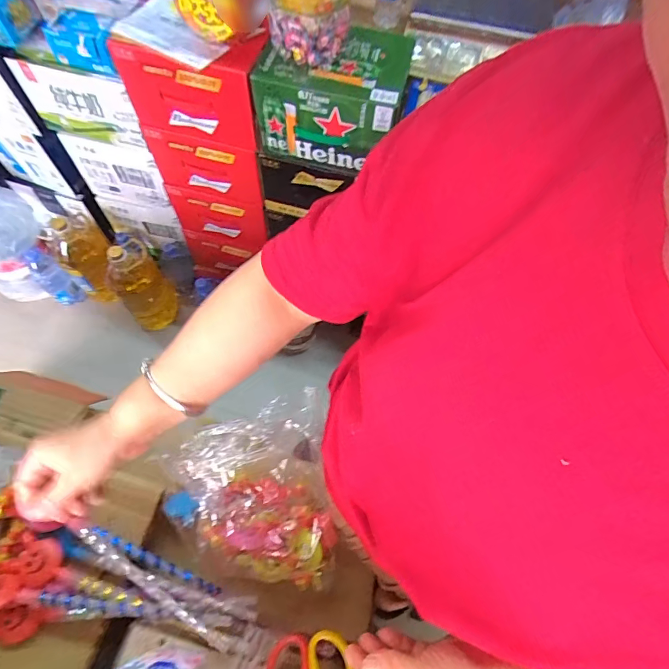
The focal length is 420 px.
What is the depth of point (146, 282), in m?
1.295
